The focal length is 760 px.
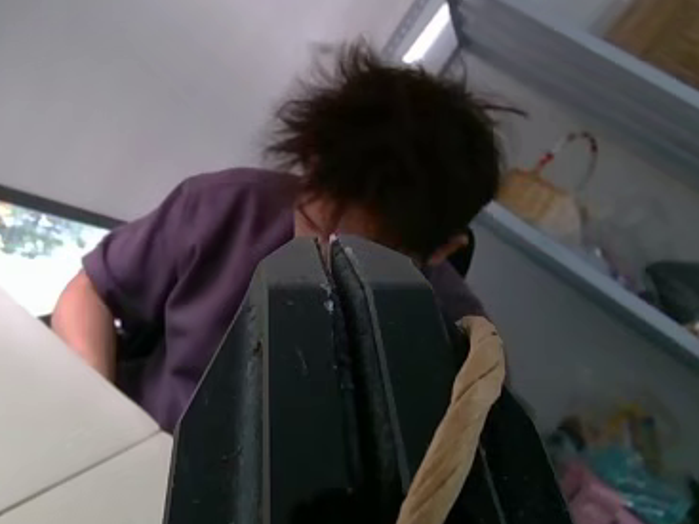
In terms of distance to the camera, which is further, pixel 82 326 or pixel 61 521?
pixel 82 326

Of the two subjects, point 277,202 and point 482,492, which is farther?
point 277,202

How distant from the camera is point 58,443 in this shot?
1.724 feet

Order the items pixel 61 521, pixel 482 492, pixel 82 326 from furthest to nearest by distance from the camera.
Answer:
pixel 82 326 > pixel 61 521 > pixel 482 492

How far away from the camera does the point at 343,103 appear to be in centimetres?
79.7

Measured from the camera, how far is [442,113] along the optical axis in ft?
2.626

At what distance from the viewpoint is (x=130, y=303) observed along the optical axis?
0.972 m

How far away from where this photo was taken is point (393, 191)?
2.585ft

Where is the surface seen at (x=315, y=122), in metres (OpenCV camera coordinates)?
(-0.038, -0.150, 0.802)

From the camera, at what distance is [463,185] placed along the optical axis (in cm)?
80.5

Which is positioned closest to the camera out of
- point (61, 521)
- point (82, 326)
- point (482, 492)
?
point (482, 492)

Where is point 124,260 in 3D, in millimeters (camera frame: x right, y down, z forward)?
(-296, -2, 961)

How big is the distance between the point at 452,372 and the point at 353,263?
0.016 metres

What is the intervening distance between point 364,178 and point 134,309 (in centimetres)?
38.6

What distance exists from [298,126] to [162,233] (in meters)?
0.264

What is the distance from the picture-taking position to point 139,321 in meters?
0.987

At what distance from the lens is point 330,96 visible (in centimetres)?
80.4

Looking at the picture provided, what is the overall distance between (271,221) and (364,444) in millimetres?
856

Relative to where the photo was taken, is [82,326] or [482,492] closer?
[482,492]

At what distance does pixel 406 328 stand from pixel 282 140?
0.772 m

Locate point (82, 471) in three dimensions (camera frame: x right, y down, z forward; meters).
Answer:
(-0.189, 0.149, 0.520)

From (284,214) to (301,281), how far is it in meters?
0.842

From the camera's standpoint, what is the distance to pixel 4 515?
0.418 m
